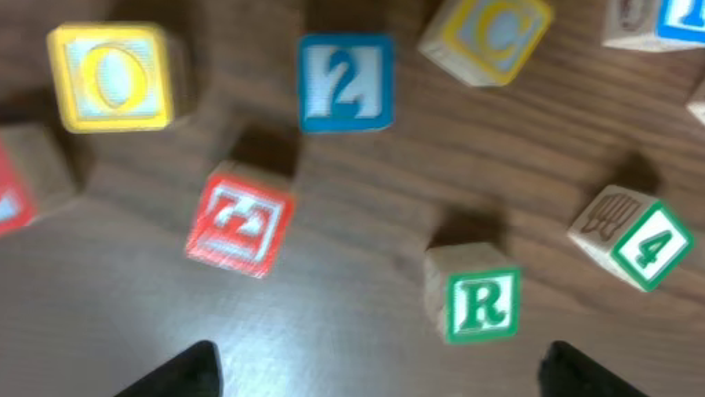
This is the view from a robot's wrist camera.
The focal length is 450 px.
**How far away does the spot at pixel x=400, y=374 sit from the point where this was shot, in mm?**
207 millimeters

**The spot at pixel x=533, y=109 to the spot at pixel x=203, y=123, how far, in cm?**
13.3 centimeters

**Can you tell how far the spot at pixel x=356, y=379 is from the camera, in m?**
0.205 meters

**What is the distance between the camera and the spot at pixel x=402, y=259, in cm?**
19.4 centimeters

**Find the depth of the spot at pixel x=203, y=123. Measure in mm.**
172 millimeters

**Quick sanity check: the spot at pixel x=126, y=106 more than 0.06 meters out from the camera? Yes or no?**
Yes

